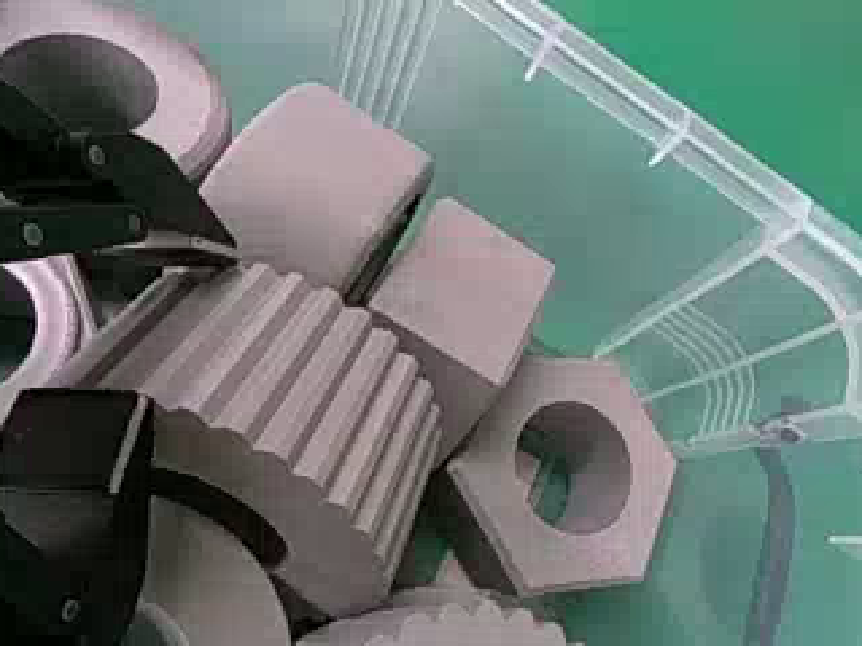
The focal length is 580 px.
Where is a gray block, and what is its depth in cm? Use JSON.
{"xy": [459, 297], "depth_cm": 18.1}
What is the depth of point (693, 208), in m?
0.194
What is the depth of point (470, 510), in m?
0.201
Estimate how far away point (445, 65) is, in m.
0.192
